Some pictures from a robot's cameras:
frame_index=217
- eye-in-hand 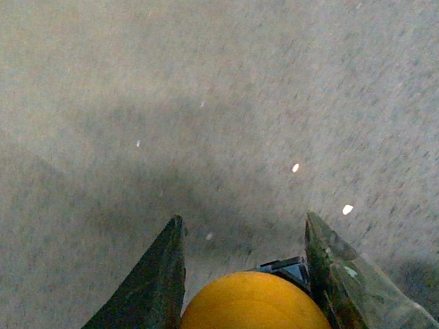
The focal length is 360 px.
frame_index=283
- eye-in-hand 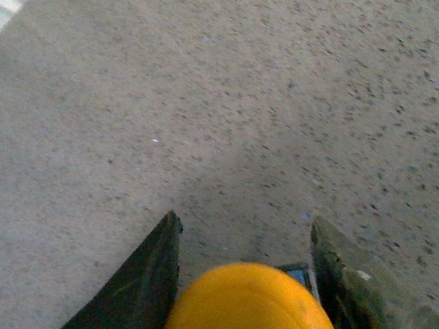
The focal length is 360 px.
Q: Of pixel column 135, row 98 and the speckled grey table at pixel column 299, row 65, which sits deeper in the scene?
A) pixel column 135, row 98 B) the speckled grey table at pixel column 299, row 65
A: A) pixel column 135, row 98
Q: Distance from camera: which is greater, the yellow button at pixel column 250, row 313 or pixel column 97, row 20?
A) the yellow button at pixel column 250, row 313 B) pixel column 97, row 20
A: B) pixel column 97, row 20
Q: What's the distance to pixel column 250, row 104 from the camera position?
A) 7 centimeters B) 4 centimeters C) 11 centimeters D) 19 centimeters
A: D) 19 centimeters
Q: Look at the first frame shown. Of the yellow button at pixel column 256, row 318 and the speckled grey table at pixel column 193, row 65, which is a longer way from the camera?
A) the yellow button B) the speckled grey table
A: B) the speckled grey table
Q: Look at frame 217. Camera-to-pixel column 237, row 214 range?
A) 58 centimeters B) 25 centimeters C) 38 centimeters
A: B) 25 centimeters
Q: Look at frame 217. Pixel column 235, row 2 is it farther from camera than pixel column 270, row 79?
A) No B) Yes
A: B) Yes
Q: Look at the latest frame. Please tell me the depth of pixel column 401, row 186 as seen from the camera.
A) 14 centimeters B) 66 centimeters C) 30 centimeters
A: A) 14 centimeters
